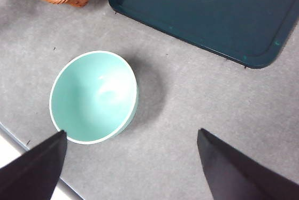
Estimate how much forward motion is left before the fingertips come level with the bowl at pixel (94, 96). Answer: Approximately 205 millimeters.
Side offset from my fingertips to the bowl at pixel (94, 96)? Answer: 54 millimeters left, more or less.
